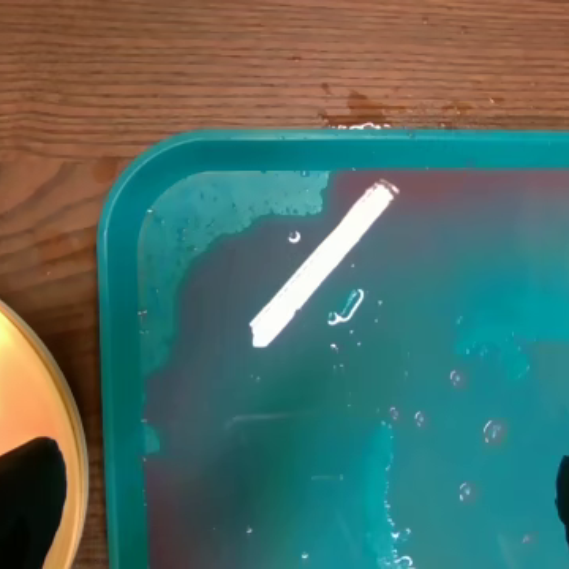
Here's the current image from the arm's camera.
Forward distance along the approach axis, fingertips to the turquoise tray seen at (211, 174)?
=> 159 millimeters or so.
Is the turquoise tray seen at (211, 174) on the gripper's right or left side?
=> left
